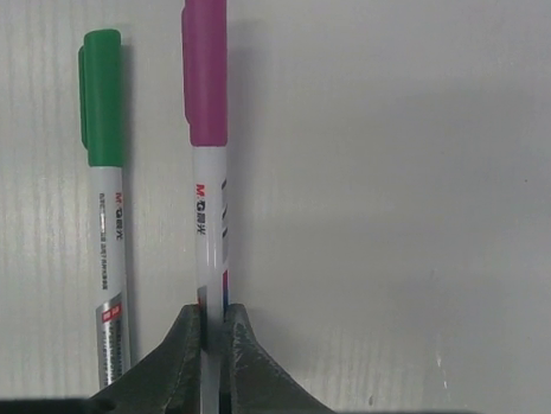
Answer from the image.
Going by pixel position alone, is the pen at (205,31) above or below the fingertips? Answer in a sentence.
The pen at (205,31) appears above the fingertips in the picture.
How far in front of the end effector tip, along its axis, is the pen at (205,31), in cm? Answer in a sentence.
The forward offset of the pen at (205,31) from the gripper's fingertips along the approach axis is 3.9 cm.
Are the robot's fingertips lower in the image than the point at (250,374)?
Nope.
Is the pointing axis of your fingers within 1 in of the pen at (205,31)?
nope
